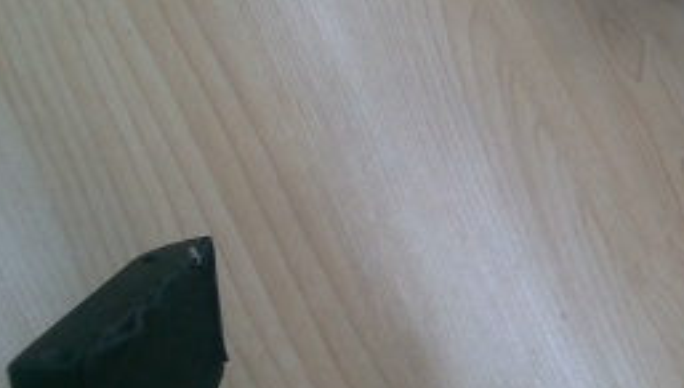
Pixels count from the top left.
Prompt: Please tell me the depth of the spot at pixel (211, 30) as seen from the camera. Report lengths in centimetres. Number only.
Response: 23.7

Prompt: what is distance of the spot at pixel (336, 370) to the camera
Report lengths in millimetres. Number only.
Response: 204

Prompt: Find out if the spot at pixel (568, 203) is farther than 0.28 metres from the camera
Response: No

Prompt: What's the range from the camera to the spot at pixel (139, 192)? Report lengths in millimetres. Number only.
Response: 221

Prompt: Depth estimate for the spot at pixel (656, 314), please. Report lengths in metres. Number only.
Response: 0.207

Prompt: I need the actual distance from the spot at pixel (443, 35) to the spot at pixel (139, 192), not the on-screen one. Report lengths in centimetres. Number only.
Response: 13.2

